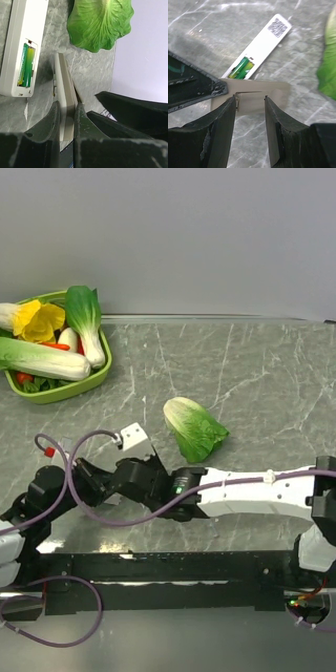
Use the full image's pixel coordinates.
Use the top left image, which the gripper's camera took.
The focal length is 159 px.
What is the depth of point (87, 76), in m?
0.421
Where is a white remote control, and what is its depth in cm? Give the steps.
Pixel: (26, 37)
Opposite edges: (6, 38), (41, 44)
Size in the image = √((41 - 6)² + (44 - 38)²) = 36 px
Physical size ≈ 3.9 cm
Distance = focal length × physical size / size in the image = 159 × 3.9 / 36 = 17.2 cm
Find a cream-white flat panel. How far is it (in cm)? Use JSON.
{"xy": [63, 82], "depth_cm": 17.7}
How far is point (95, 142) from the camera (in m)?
0.034
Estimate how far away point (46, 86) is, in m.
0.248
